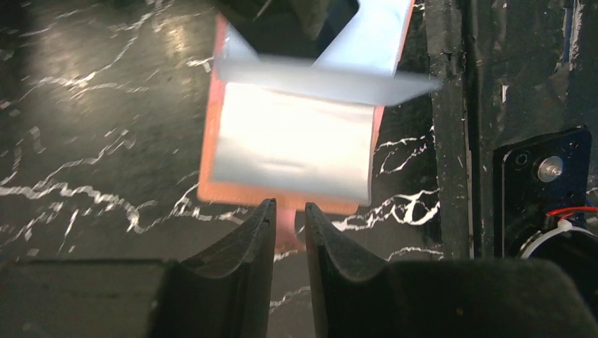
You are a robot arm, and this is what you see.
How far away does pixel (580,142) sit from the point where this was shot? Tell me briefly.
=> Seen from the camera, pixel (580,142) lies at a depth of 22.2cm.
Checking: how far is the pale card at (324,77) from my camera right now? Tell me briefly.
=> Looking through the camera, the pale card at (324,77) is about 17.4cm away.
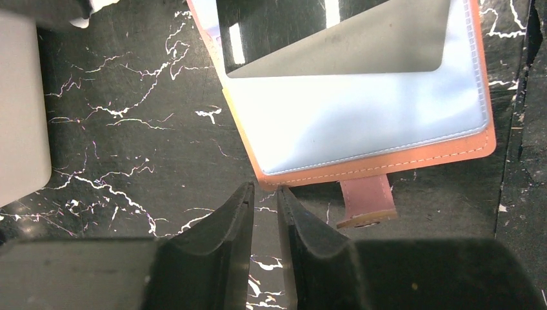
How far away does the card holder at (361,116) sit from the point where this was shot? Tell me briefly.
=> Seen from the camera, the card holder at (361,116) lies at a depth of 11.2cm.
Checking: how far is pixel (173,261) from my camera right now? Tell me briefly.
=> Looking through the camera, pixel (173,261) is about 3.9cm away.
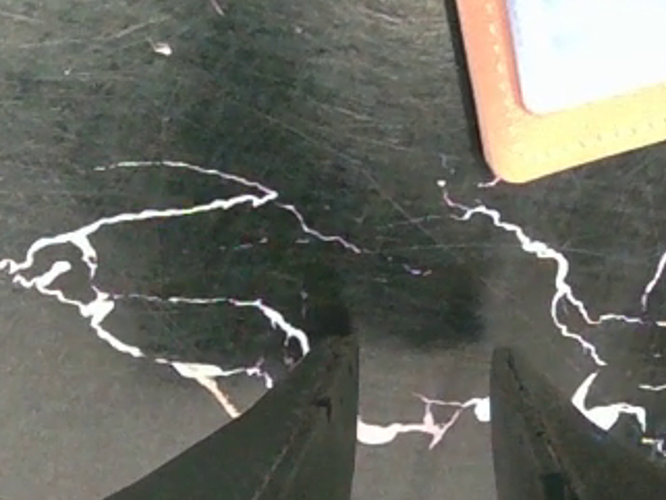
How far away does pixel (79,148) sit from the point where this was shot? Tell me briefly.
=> Seen from the camera, pixel (79,148) lies at a depth of 13.4cm.
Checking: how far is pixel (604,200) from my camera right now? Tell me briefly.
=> Looking through the camera, pixel (604,200) is about 14.8cm away.
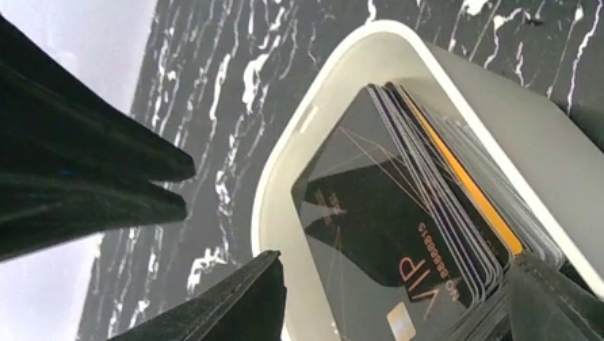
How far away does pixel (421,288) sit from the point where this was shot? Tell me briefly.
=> Seen from the camera, pixel (421,288) lies at a depth of 15.9cm.
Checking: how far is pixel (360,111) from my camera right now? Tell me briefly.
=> Looking through the camera, pixel (360,111) is about 19.7cm away.
